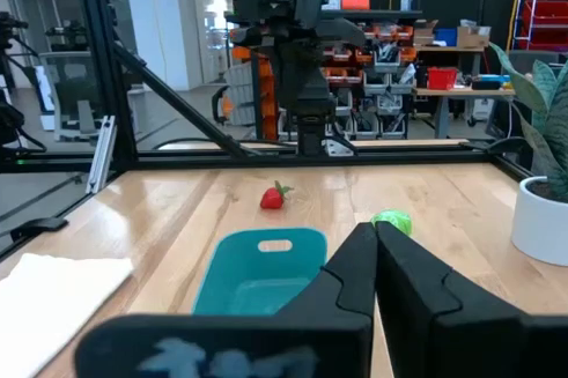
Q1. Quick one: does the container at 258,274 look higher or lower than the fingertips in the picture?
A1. lower

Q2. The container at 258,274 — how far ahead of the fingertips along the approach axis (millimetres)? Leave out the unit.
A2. 224

